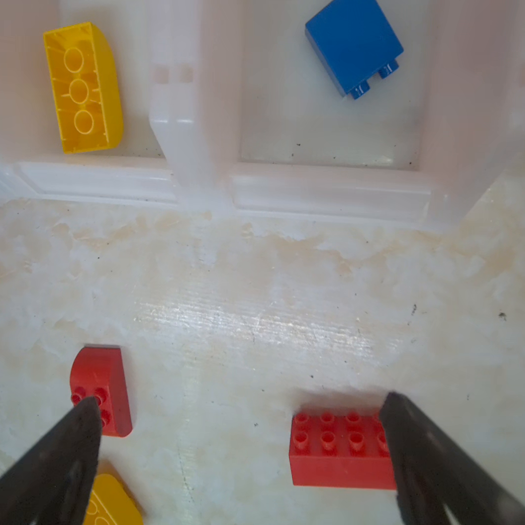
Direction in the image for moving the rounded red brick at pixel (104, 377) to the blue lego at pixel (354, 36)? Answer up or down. Up
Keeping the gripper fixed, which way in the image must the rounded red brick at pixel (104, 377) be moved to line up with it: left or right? Right
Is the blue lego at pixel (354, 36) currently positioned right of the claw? Yes
